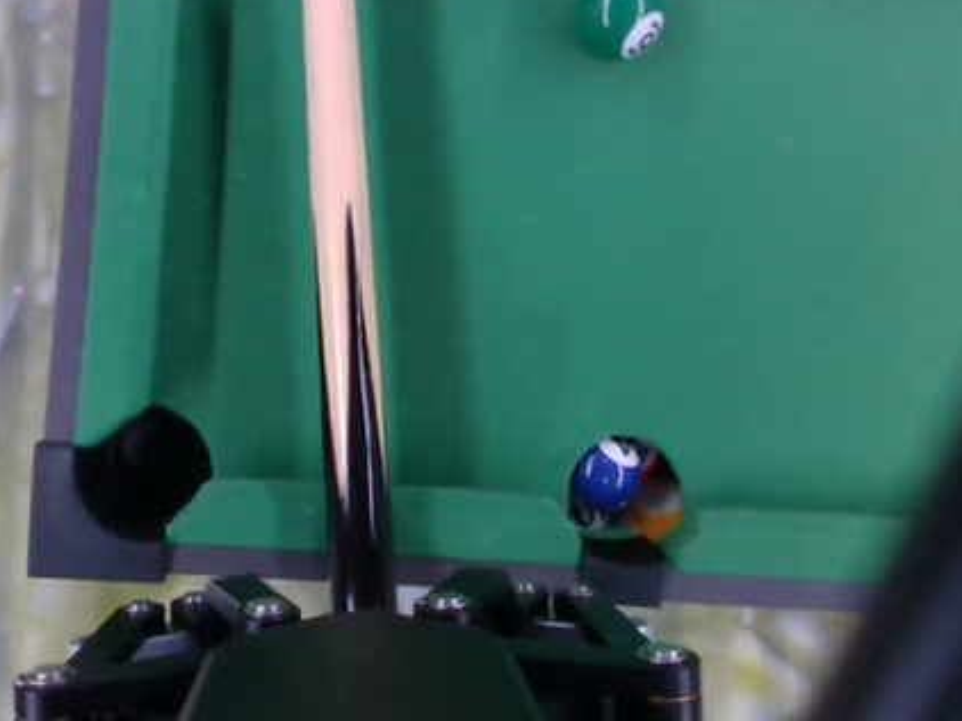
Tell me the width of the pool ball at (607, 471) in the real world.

2.1 cm wide.

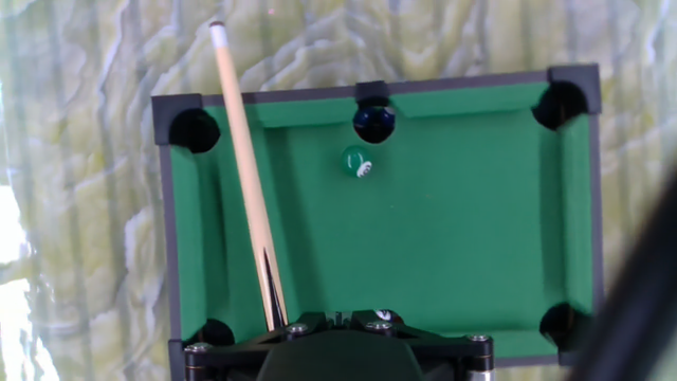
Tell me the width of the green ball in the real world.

2.3 cm wide.

